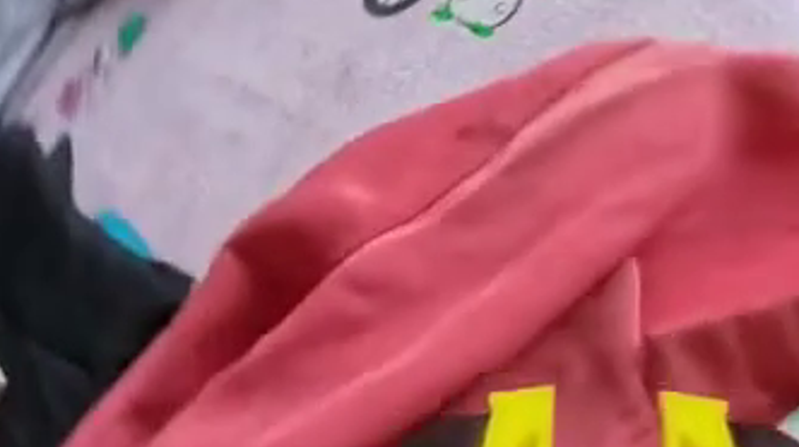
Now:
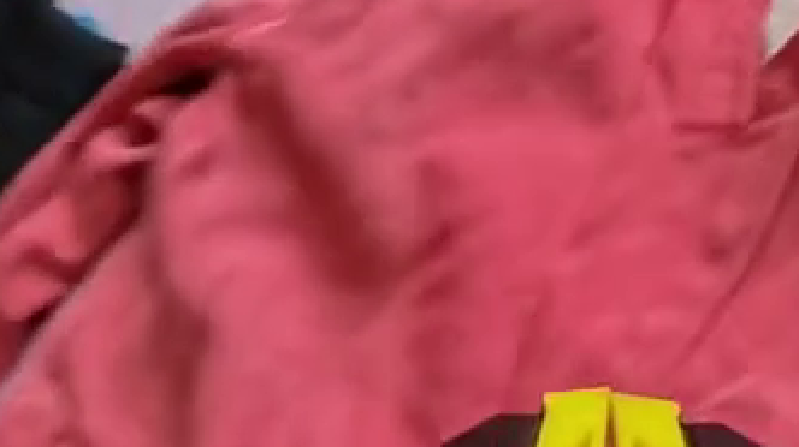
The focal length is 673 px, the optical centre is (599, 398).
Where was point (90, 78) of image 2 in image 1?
[134, 322]
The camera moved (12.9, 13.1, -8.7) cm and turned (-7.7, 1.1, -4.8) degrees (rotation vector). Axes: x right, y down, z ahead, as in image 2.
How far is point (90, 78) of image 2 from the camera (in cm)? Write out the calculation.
In image 1: (134, 322)
Lens distortion: too large to triangulate
Depth by eye ≈ 35.5 cm
